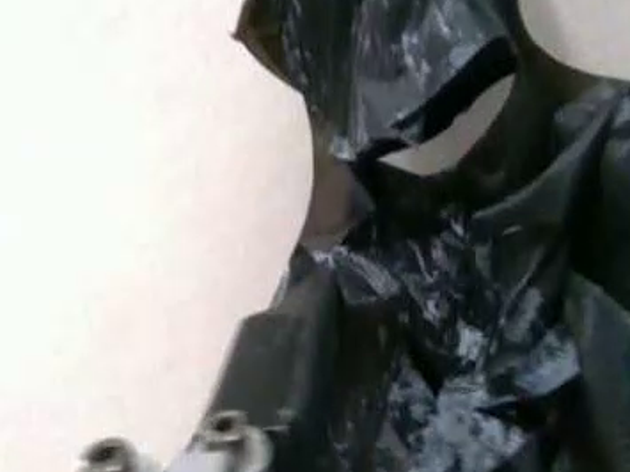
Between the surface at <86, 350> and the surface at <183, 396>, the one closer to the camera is the surface at <183, 396>.
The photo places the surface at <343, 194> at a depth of 0.122 m.
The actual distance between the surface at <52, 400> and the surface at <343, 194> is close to 0.225 m.
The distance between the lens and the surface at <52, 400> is 0.291 m.
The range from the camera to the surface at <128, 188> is 0.244 m.
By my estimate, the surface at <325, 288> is 0.116 m from the camera.
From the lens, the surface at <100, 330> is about 0.264 m away.
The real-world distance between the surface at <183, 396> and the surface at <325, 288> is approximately 0.137 m.
